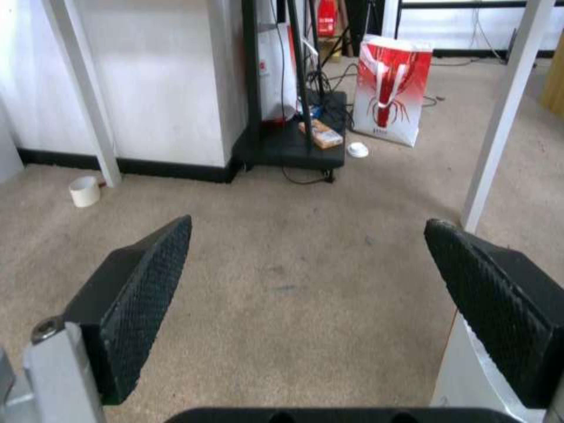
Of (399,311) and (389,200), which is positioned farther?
(389,200)

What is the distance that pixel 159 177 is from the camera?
1.09 metres

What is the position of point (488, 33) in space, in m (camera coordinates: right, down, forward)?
(1.757, -1.148, 2.392)

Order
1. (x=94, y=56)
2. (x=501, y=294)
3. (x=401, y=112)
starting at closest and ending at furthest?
(x=501, y=294)
(x=94, y=56)
(x=401, y=112)

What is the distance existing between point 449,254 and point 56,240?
1050mm

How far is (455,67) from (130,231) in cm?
249.8

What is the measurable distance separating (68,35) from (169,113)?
1.041 ft

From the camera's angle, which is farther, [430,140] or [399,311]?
[430,140]

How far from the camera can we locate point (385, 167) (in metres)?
1.12

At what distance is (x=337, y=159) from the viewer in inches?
39.40

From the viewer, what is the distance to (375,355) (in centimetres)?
56.2

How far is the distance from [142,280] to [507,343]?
0.10m

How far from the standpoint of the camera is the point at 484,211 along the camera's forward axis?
897 mm

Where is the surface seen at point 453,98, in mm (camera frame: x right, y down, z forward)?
(1045, -522, 1715)

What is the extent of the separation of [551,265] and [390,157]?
58.0 centimetres

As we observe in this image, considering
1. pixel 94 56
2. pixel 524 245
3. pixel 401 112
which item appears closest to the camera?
pixel 524 245

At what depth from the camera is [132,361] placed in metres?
0.07

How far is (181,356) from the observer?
0.58m

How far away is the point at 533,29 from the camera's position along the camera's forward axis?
60.0 cm

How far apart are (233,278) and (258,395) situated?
25.9cm

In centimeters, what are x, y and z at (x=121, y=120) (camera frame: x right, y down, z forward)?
(-58.1, -25.3, 103.0)

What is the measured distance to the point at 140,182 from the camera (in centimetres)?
107.1

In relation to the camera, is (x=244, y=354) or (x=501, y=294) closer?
(x=501, y=294)
